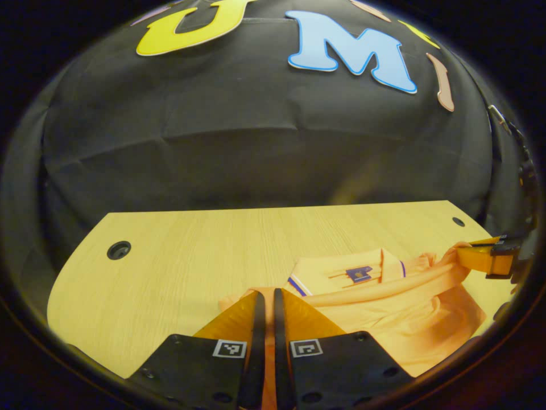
What's the range from the camera to the black cloth wall at (x=246, y=142)? Answer in cm. Answer: 36.1 centimetres
I want to know how far the wooden table at (x=178, y=257) is from the camera. Answer in cm. Answer: 25.0 centimetres
Tell me which of the point at (x=368, y=175) and the point at (x=245, y=337) is more distant from the lens. Answer: the point at (x=368, y=175)
Does the point at (x=393, y=269) lie farther from the camera than the point at (x=375, y=242)? Reply YES or NO. Answer: NO
If I drew a straight line from the point at (x=393, y=269) to the wooden table at (x=178, y=257), how long would it be? Answer in cm. Answer: 33.3 centimetres
Quick one: depth of the point at (x=237, y=90)? Answer in cm. Answer: 30.4 centimetres
